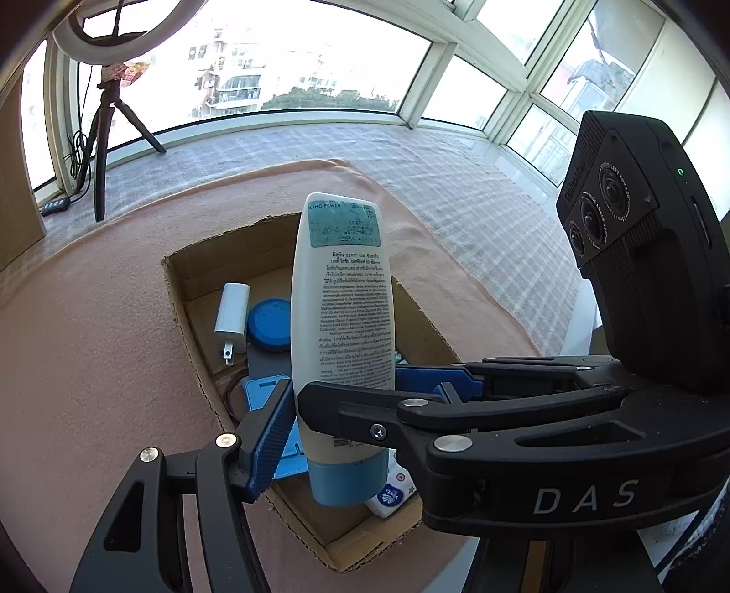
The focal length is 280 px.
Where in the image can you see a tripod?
(105, 119)

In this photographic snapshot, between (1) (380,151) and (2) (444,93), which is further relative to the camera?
(2) (444,93)

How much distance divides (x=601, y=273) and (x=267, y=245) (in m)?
0.253

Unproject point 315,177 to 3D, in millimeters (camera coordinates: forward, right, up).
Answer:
(407, -81, 212)

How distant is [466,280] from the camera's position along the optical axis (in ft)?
1.220

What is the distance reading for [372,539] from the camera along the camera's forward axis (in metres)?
0.141

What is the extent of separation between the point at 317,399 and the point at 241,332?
12.0 centimetres

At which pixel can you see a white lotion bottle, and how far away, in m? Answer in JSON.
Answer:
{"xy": [342, 297], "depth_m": 0.111}

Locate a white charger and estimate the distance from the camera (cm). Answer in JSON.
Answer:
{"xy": [233, 310], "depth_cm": 18.6}

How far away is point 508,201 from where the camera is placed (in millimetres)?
673

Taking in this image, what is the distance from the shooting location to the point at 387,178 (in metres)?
0.488

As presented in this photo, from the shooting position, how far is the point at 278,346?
208 millimetres

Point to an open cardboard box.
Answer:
(178, 292)

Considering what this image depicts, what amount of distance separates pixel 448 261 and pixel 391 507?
1.016ft

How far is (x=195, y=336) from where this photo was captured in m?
0.199

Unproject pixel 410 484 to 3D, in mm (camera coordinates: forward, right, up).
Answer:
(174, 31, -123)

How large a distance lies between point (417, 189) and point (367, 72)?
412 mm

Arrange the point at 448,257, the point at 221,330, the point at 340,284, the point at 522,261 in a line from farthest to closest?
the point at 522,261 → the point at 448,257 → the point at 221,330 → the point at 340,284

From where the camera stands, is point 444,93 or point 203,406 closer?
point 203,406

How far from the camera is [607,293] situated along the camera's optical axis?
0.236 feet

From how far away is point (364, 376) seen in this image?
4.43 inches

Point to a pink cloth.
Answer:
[91, 342]
